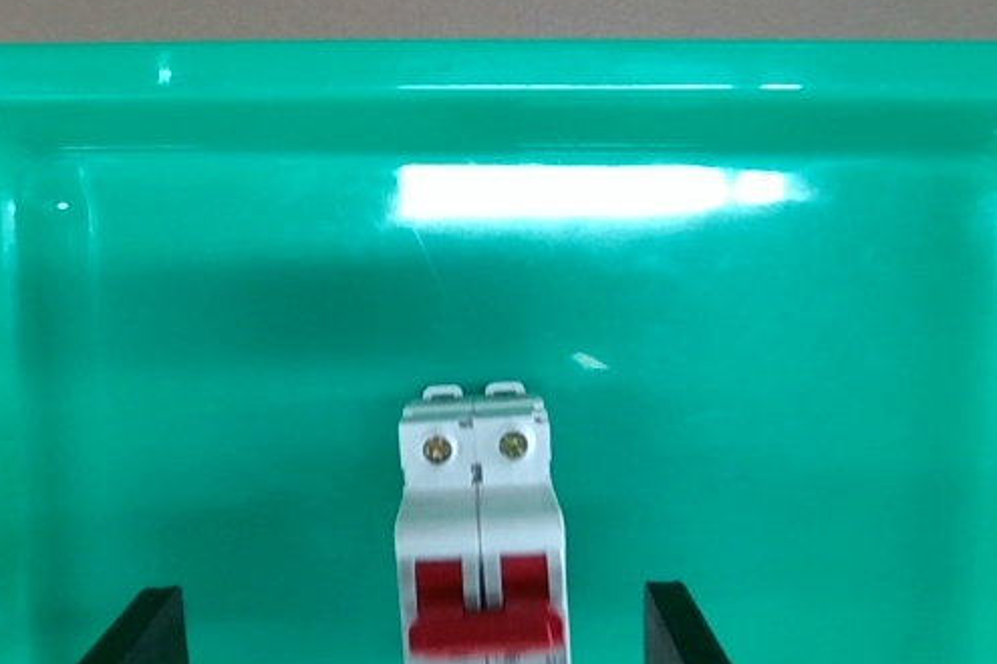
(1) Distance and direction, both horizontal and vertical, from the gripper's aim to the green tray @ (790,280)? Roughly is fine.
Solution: 10 cm right and 6 cm up
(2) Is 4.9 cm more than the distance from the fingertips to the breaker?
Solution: yes
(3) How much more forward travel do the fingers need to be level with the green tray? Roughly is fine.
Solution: 6 cm
